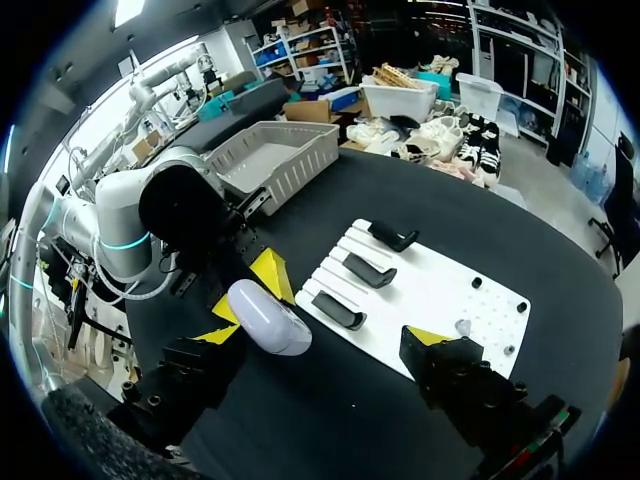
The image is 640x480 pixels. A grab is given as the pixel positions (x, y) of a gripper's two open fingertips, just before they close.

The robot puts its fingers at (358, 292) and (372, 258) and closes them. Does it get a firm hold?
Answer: Yes

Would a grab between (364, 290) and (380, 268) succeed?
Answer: Yes

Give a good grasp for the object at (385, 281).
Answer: [[359, 290], [377, 263]]

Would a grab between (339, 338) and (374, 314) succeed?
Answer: Yes

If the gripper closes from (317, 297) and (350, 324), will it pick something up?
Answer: No

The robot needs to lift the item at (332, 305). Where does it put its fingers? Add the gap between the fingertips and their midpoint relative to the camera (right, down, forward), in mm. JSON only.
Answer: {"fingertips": [[330, 330], [351, 300]], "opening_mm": 44, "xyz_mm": [20, 76, 241]}

